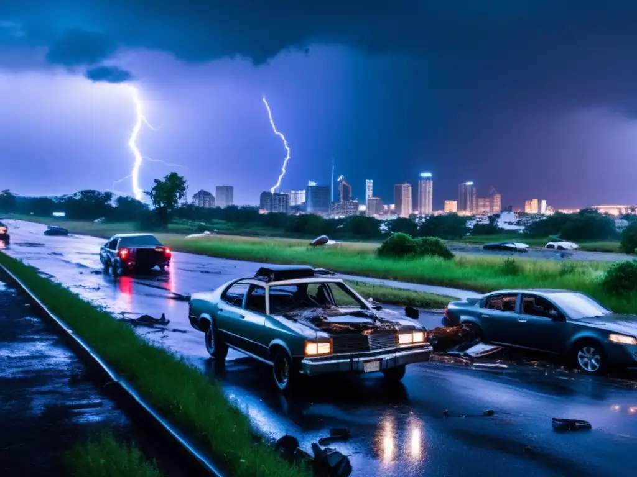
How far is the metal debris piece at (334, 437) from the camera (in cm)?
653.5
